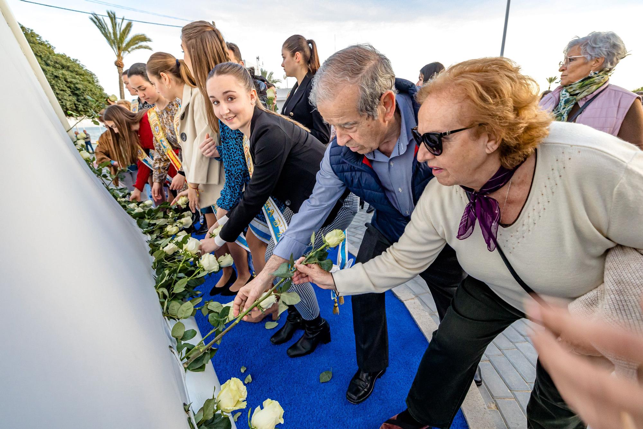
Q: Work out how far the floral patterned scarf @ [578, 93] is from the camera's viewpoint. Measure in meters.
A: 1.888
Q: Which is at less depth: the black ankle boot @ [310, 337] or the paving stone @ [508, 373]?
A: paving stone
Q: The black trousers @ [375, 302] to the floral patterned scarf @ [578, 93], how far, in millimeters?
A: 1479
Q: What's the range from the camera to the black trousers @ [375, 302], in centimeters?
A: 143.7
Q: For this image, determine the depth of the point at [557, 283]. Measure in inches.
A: 37.0
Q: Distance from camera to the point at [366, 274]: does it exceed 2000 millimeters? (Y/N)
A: N.
